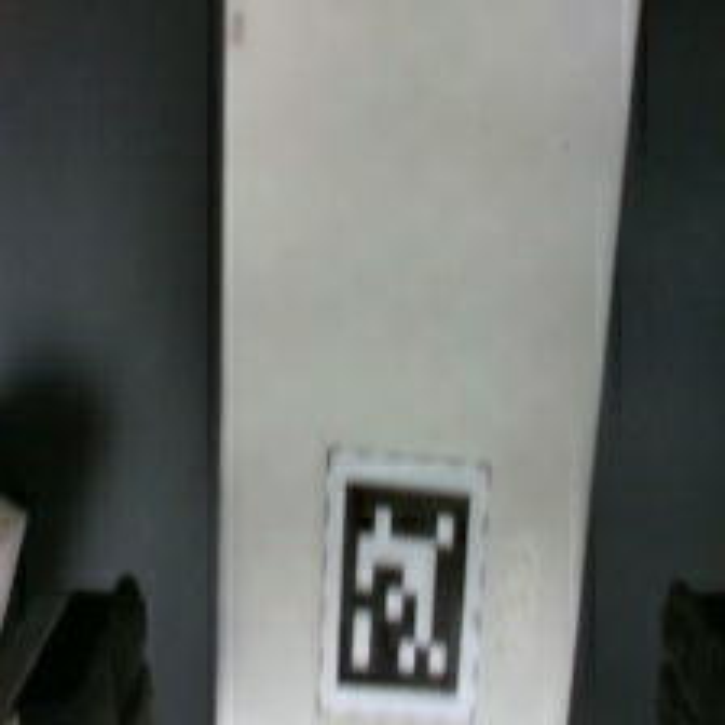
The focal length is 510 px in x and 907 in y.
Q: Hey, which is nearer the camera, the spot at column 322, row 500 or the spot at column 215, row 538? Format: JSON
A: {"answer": "spot at column 322, row 500"}
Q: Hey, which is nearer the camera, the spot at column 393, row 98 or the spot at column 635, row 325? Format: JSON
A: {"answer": "spot at column 393, row 98"}
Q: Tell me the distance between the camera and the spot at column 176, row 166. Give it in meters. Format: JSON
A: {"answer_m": 0.102}
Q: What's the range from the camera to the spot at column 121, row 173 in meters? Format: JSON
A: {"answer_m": 0.101}
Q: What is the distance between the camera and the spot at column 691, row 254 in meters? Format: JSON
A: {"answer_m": 0.108}
